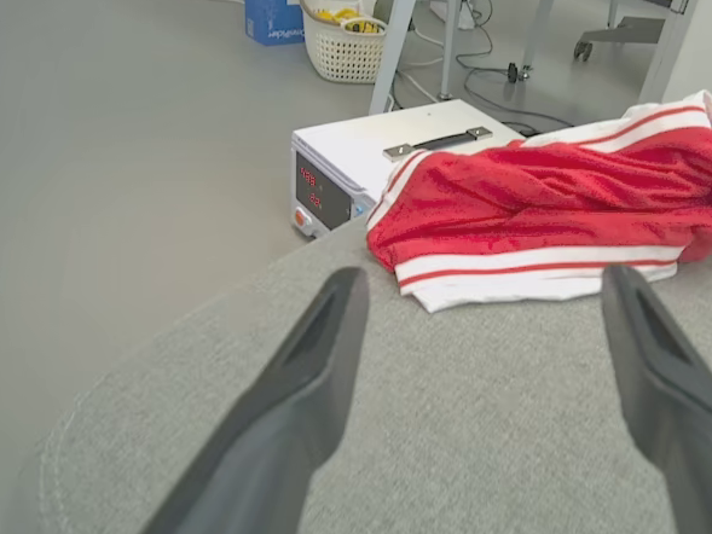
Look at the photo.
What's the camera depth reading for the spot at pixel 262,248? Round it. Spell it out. thirty-eight inches
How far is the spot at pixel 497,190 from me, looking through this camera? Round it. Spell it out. twelve inches
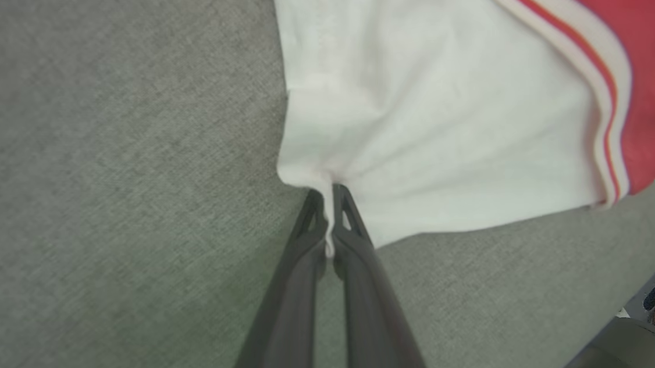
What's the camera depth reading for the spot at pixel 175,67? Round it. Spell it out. three inches
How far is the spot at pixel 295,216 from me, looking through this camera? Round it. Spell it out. four inches
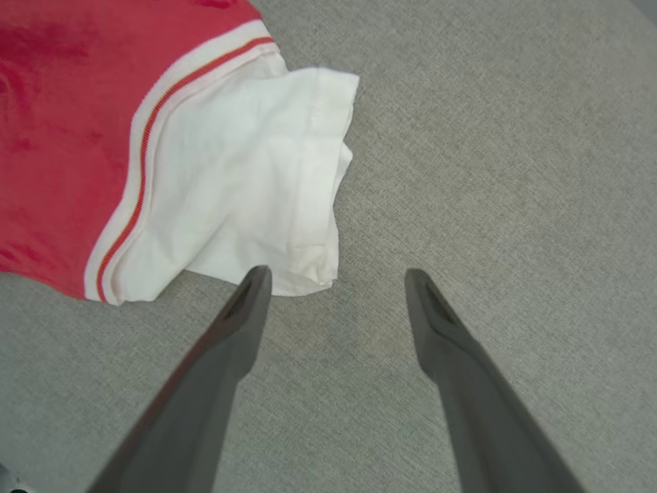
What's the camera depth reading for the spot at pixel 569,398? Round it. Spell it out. seven inches
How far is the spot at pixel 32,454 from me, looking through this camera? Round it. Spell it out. seven inches
